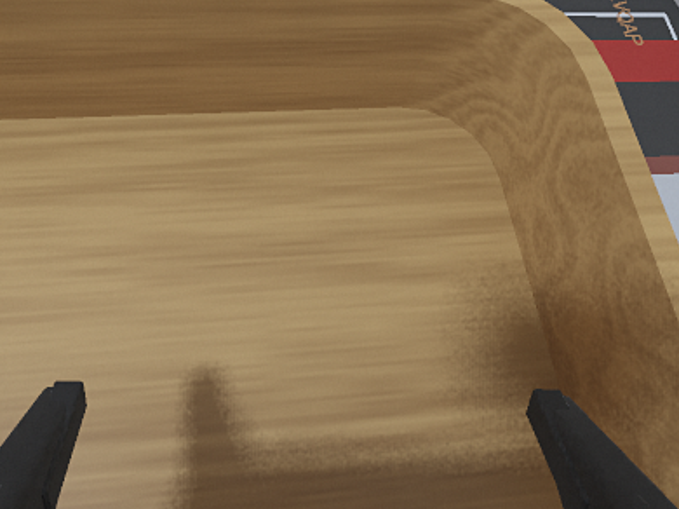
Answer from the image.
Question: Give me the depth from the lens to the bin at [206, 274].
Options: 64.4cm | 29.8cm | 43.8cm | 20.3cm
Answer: 20.3cm

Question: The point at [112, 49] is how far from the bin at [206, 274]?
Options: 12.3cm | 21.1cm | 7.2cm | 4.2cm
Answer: 7.2cm

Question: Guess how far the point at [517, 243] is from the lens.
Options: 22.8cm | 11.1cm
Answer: 22.8cm

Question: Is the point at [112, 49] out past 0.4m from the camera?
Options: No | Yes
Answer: No

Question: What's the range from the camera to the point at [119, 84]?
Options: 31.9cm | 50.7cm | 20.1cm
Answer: 20.1cm

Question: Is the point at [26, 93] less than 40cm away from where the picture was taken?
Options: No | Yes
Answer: Yes

